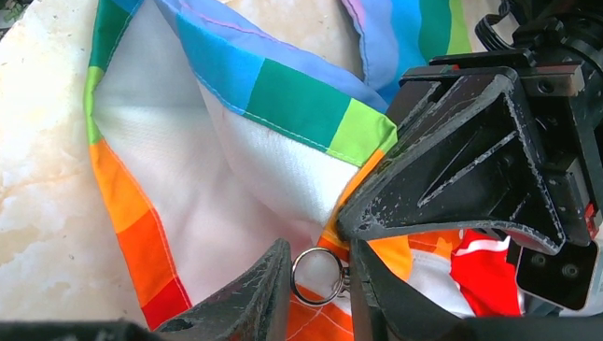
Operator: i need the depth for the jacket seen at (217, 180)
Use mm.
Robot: 223 mm.
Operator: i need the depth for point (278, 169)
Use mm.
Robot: 143 mm.
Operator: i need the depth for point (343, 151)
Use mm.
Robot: 143 mm.
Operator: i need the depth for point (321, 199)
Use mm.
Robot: 143 mm.
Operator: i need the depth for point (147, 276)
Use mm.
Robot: 190 mm.
